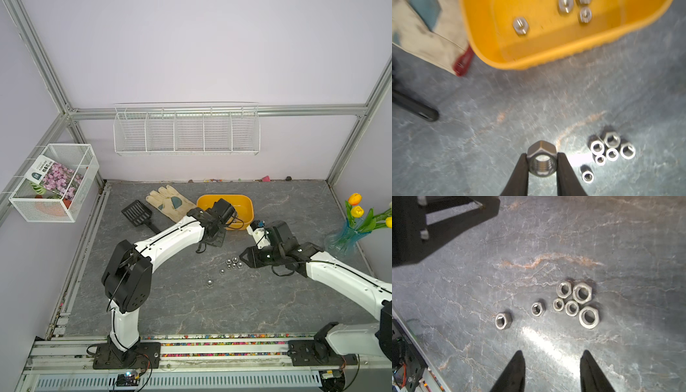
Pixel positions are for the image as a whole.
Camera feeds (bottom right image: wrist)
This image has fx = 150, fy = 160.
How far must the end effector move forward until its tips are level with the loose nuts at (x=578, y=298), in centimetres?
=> 9.2 cm
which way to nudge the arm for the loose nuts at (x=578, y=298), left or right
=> right
